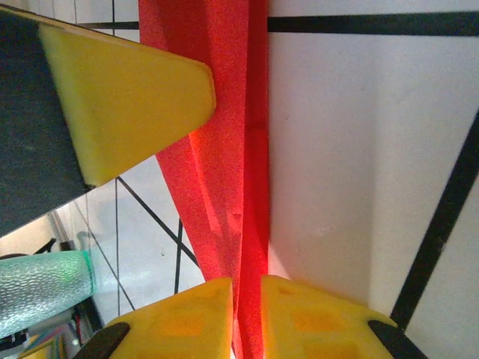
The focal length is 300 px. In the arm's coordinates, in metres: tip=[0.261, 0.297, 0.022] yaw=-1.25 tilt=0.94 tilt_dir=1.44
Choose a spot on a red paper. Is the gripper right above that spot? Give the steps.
Red paper: at (215, 168)
Spot straight below the gripper: (256, 287)
Offset right in the picture ≈ -0.016 m
Offset up in the picture ≈ 0.039 m
Picture right, in the arm's axes = (cos(yaw), sin(yaw)) = (cos(-1.25), sin(-1.25)) = (0.315, -0.949)
Picture up, in the arm's axes = (-sin(yaw), cos(yaw)) = (0.949, 0.315)
Move = offset right × picture right + offset up × picture up = -0.016 × (0.315, -0.949) + 0.039 × (0.949, 0.315) = (0.032, 0.027) m
Target = tip + move = (0.261, 0.297) + (0.032, 0.027) = (0.293, 0.324) m
Length of the move = √(0.032² + 0.027²) = 0.042 m
Lined up (within 0.02 m)? 0.042 ≥ 0.02, so no
